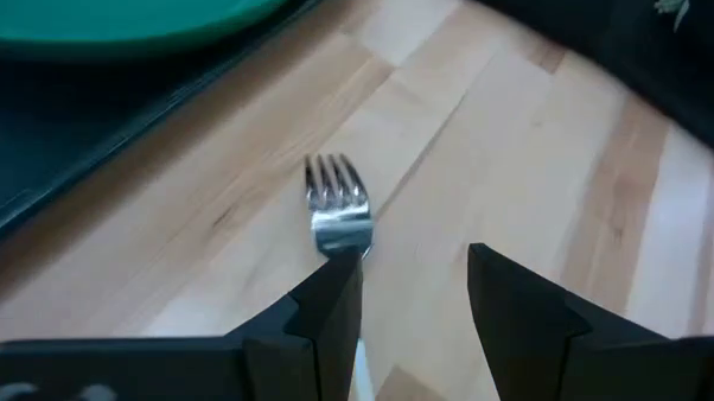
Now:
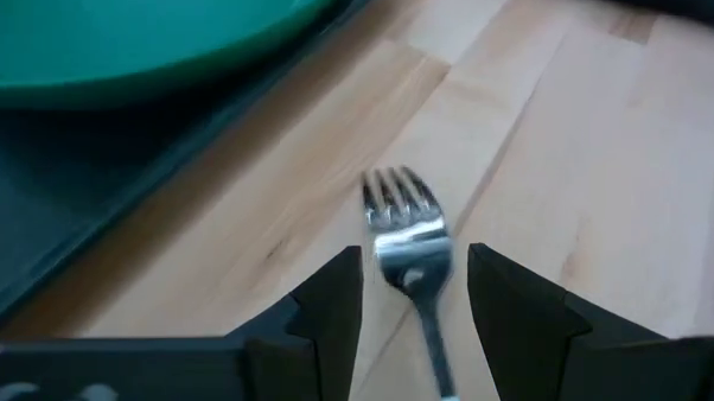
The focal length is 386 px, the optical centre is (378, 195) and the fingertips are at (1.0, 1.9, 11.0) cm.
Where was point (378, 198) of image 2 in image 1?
[318, 181]
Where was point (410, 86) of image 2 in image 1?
[357, 80]
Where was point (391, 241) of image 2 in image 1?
[325, 219]
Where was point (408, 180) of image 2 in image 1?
[344, 168]
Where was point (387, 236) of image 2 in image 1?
[321, 215]
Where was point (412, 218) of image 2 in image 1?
[343, 201]
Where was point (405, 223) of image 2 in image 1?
[337, 205]
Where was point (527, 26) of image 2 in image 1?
[464, 41]
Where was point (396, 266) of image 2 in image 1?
[327, 239]
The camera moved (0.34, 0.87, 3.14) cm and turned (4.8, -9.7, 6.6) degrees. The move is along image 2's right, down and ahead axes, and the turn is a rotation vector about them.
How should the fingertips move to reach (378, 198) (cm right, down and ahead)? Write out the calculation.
In image 1: (318, 181)
Lens distortion: small
Corrected for the turn = (318, 181) rotated by (-4.8, 9.7, -6.6) degrees = (384, 217)
Shift in y = 217 - 198 = 19 px
Pixels from centre = 217 - 195 = 22 px
Depth = (focal length * move down - pixels from centre * move ahead) / shift = (386 * 0.87 - 22 * 3.14) / 19 = (335.82 - 69.08) / 19 = 266.74 / 19 = 14.0 cm
Right of the camera = (x - centre x) * depth / focal length = (378 - 378) * 14.0 / 386 = 0.0 cm
Down from the camera = (y - centre y) * depth / focal length = (198 - 195) * 14.0 / 386 = 0.1 cm
Offset = (right, down, depth) - fingertips = (0.0, 0.1, 14.0) - (1.0, 1.9, 11.0) = (-1.0, -1.8, 3.0) cm
Would closing now pinch that exact spot? no
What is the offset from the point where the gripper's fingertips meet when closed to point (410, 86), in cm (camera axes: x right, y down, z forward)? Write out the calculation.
In image 1: (357, 80)
Lens distortion: small
Corrected for the turn = (357, 80) rotated by (-4.8, 9.7, -6.6) degrees = (411, 114)
Shift in y = 114 - 86 = 28 px
Pixels from centre = 114 - 195 = -81 px
Depth = (focal length * move down - pixels from centre * move ahead) / shift = (386 * 0.87 - (-81) * 3.14) / 28 = (335.82 - (-254.34)) / 28 = 590.16 / 28 = 21.1 cm
Right of the camera = (x - centre x) * depth / focal length = (410 - 378) * 21.1 / 386 = 1.7 cm
Down from the camera = (y - centre y) * depth / focal length = (86 - 195) * 21.1 / 386 = -6.0 cm
Offset = (right, down, depth) - fingertips = (1.7, -6.0, 21.1) - (1.0, 1.9, 11.0) = (0.7, -7.9, 10.1) cm
Would closing now pinch that exact spot? no
